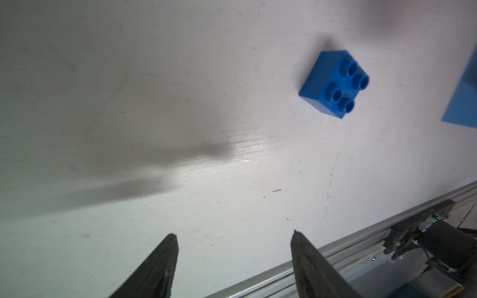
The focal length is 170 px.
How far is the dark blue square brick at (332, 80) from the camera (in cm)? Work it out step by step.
Actual size ≈ 3.5 cm
Endpoints: (312, 68), (356, 95)
Size in pixels = √((356 − 312)² + (95 − 68)²) = 52 px
Distance from the camera = focal length × actual size ÷ size in pixels = 170 × 3.5 ÷ 52 = 11.4 cm
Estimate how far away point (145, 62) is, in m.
0.083
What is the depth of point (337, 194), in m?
0.192
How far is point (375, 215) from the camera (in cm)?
25.7
